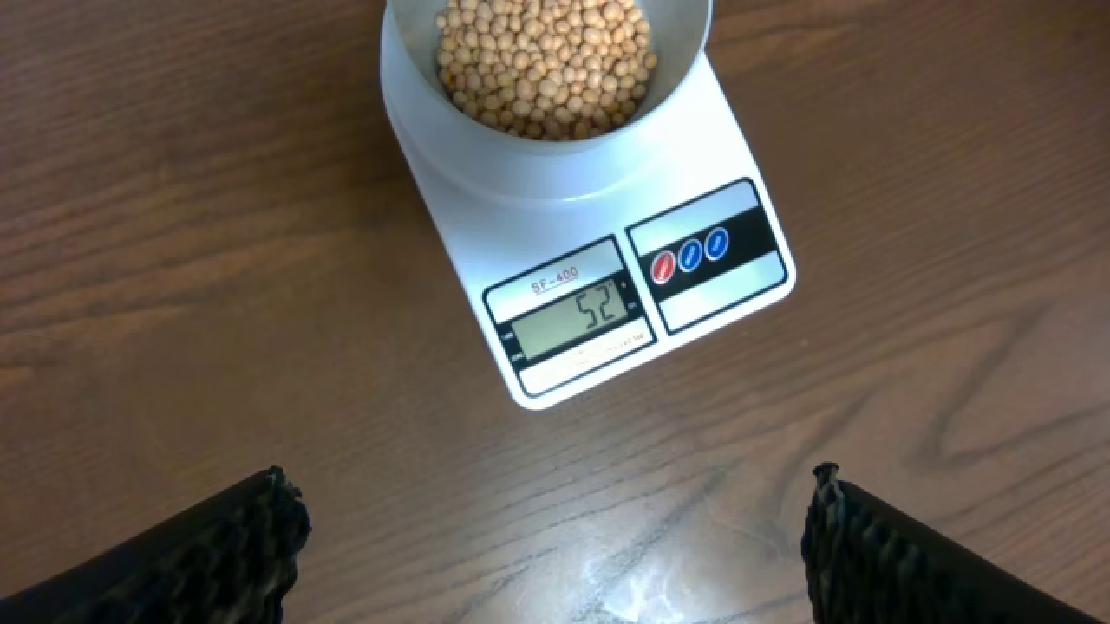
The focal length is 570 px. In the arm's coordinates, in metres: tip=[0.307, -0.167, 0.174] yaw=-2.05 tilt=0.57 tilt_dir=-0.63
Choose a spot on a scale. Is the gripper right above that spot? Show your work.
Scale: at (614, 241)
Spot straight below the gripper: (522, 420)
Offset right in the image ≈ 0.041 m
Offset up in the image ≈ 0.084 m
Image right, in the arm's axes = (cos(yaw), sin(yaw)) = (cos(-2.05), sin(-2.05)) = (-0.461, -0.887)
Image up, in the arm's axes = (-sin(yaw), cos(yaw)) = (0.887, -0.461)
Move = offset right × image right + offset up × image up = 0.041 × (-0.461, -0.887) + 0.084 × (0.887, -0.461) = (0.056, -0.075) m
Target = tip + move = (0.307, -0.167) + (0.056, -0.075) = (0.363, -0.242) m
Length of the move = √(0.056² + (-0.075)²) = 0.094 m
Lined up (within 0.02 m)? 0.094 ≥ 0.02, so no
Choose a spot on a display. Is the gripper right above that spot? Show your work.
Display: at (587, 311)
Spot straight below the gripper: (522, 420)
Offset right in the image ≈ 0.028 m
Offset up in the image ≈ 0.052 m
Image right, in the arm's axes = (cos(yaw), sin(yaw)) = (cos(-2.05), sin(-2.05)) = (-0.461, -0.887)
Image up, in the arm's axes = (-sin(yaw), cos(yaw)) = (0.887, -0.461)
Move = offset right × image right + offset up × image up = 0.028 × (-0.461, -0.887) + 0.052 × (0.887, -0.461) = (0.033, -0.049) m
Target = tip + move = (0.307, -0.167) + (0.033, -0.049) = (0.340, -0.216) m
Length of the move = √(0.033² + (-0.049)²) = 0.059 m
Lined up (within 0.02 m)? 0.059 ≥ 0.02, so no
